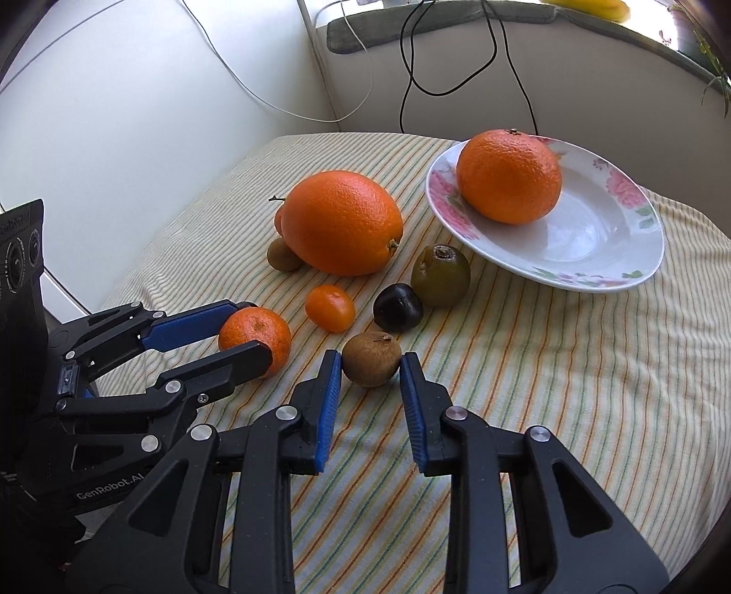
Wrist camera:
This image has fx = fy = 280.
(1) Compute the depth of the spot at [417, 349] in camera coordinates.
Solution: Around 138 millimetres.
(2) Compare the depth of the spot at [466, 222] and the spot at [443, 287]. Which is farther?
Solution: The spot at [466, 222].
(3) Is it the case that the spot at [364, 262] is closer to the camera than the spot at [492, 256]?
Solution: No.
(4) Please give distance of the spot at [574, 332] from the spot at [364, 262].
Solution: Around 124 millimetres.
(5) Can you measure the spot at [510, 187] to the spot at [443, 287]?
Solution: Around 73 millimetres.
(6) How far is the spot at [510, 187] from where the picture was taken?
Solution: Around 140 millimetres.
